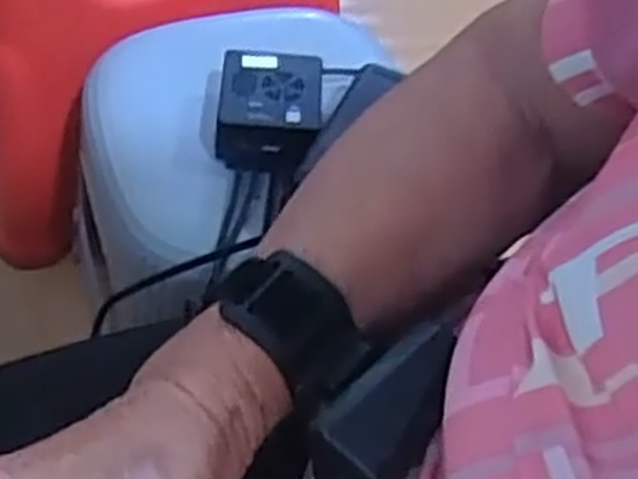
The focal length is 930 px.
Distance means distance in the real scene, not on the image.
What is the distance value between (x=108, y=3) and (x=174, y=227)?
24.4 centimetres

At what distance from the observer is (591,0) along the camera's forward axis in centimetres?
33.2

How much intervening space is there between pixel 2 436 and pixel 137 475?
0.266m

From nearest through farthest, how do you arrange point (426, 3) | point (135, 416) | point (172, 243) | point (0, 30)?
point (135, 416)
point (172, 243)
point (0, 30)
point (426, 3)

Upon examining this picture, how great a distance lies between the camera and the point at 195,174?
2.265 feet

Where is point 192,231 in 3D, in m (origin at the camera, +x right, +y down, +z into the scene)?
(-0.090, -0.006, 0.652)

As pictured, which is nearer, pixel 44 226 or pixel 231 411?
pixel 231 411

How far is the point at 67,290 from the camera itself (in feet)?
3.254

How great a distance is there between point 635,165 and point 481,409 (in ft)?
0.284

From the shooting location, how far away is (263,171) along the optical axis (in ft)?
2.273

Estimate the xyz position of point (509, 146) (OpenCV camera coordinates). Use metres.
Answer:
(0.074, -0.036, 0.373)

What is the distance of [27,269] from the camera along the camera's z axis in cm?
97.8

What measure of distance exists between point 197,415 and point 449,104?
0.158 m

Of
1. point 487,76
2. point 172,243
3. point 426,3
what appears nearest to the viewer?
point 487,76

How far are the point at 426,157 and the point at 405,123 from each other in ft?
0.071

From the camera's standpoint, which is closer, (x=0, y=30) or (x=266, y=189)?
(x=266, y=189)

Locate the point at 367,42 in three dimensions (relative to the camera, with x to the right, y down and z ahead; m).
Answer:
(0.041, -0.173, 0.831)

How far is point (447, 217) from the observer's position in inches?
14.61

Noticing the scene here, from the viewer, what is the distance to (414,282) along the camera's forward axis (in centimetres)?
37.5

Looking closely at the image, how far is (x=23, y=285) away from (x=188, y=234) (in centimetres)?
40.4

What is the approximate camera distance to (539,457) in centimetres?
26.6

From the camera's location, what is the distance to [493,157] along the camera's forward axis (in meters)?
0.371

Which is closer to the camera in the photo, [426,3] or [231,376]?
[231,376]
